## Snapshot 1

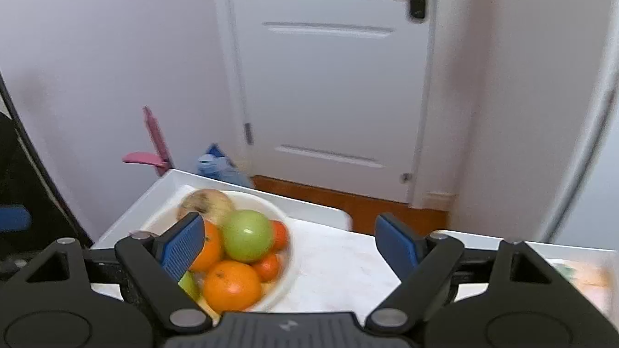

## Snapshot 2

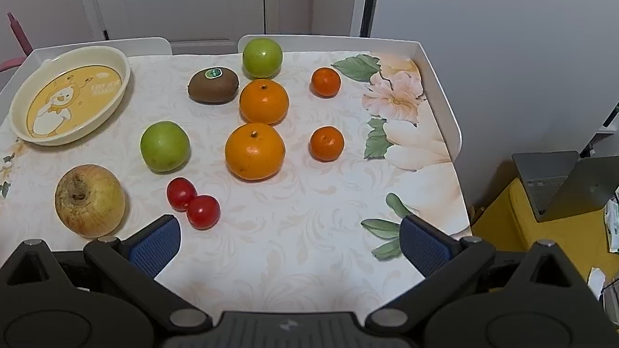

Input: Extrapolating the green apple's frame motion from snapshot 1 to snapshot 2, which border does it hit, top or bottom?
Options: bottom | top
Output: top
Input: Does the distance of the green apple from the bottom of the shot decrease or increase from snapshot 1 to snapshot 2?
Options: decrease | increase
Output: increase
